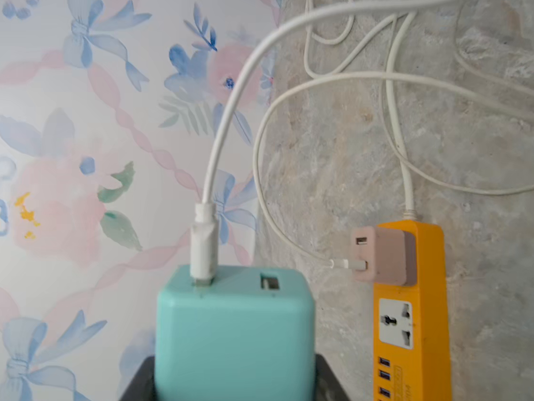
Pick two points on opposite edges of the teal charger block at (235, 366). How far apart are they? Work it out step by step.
True span ~ 4.1 cm
Edge pixels: (155, 366), (314, 366)
Span in pixels = 314 - 155 = 159 px
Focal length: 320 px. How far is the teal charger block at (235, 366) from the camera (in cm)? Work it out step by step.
Distance = focal length * true span / span in pixels = 320 * 4.1 / 159 = 8.3 cm
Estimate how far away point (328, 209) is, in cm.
43.1
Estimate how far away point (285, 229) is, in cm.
53.0
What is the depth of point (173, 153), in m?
0.638
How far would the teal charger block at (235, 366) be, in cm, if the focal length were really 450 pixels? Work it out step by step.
Distance = focal length * true span / span in pixels = 450 * 4.1 / 159 = 11.6 cm
